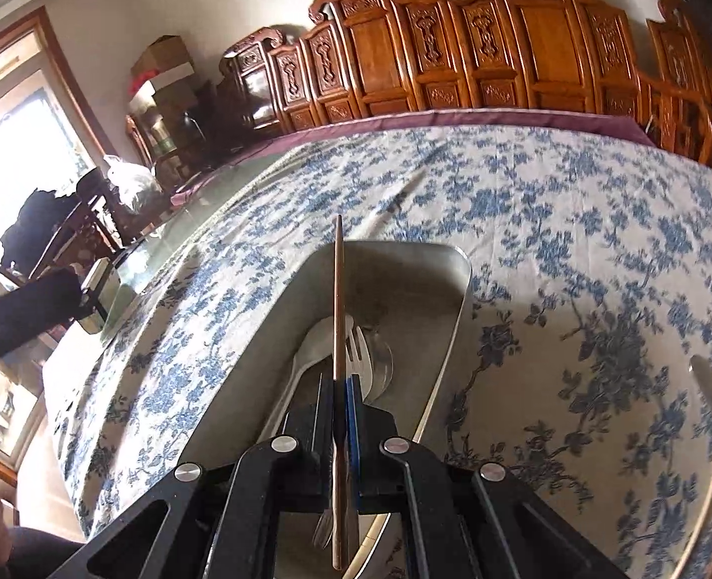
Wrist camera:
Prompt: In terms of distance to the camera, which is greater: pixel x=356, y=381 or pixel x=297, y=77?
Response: pixel x=297, y=77

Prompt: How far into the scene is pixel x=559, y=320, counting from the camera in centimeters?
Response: 18.7 cm

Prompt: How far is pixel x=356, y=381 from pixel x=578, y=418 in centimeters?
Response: 14.2 cm

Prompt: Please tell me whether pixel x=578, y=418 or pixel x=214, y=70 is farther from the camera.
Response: pixel x=214, y=70

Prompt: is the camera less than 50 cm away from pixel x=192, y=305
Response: yep

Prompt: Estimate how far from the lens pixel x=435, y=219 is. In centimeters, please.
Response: 31.1 cm

